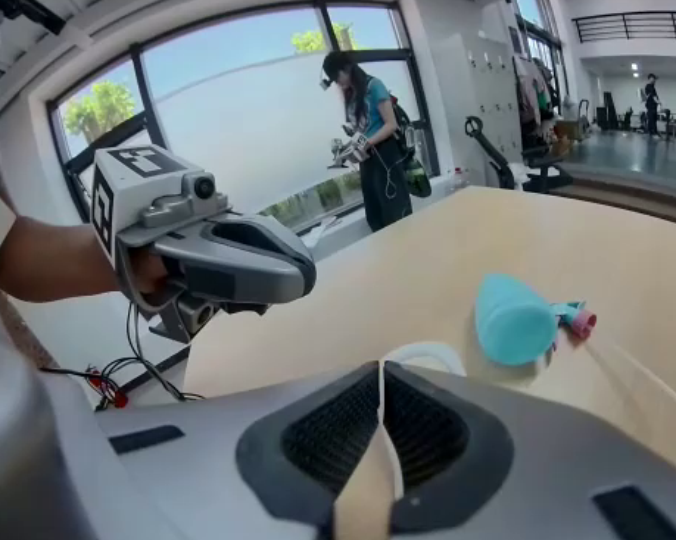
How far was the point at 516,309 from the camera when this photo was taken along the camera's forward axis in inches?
6.32

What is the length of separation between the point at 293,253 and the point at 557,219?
56.3 cm

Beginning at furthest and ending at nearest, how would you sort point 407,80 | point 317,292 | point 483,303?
point 407,80 > point 317,292 > point 483,303

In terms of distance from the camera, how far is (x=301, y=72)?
1.608m

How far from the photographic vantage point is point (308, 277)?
139mm

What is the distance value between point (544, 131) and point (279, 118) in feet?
12.052

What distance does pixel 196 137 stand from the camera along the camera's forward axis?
1.573 meters

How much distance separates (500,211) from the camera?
18.82 inches

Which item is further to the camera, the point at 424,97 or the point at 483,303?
the point at 424,97

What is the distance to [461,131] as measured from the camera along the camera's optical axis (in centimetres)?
179.3

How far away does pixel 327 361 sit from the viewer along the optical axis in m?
0.322

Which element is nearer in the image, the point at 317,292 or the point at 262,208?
the point at 317,292

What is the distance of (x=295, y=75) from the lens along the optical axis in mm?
1609

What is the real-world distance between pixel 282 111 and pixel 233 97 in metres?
0.433

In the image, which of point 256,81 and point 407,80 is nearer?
point 256,81

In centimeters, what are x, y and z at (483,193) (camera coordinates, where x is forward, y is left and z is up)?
(60.1, -46.9, 25.0)

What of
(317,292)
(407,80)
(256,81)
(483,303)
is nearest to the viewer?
(483,303)

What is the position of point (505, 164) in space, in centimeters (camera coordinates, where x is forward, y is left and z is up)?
(135.3, -132.4, 85.6)

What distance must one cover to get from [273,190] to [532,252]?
2036mm

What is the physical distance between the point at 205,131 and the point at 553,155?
4.072 m

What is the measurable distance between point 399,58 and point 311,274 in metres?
2.803

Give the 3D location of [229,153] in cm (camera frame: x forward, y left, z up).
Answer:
(172.0, 95.8, 95.9)

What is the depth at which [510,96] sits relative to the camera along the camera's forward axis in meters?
1.545
